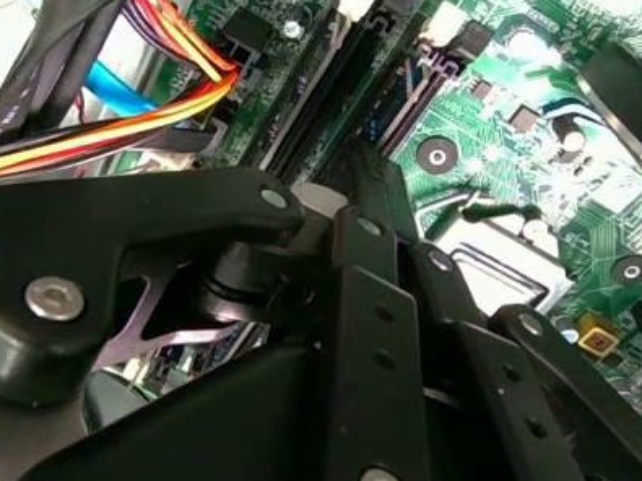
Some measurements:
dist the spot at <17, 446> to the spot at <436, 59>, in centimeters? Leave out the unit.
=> 12.6
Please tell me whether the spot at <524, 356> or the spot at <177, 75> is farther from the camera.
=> spot at <177, 75>
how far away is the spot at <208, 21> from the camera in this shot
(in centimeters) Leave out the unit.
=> 17.1
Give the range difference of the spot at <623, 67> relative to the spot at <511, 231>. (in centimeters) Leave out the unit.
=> -6.8
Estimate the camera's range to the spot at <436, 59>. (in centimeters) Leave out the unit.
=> 15.6
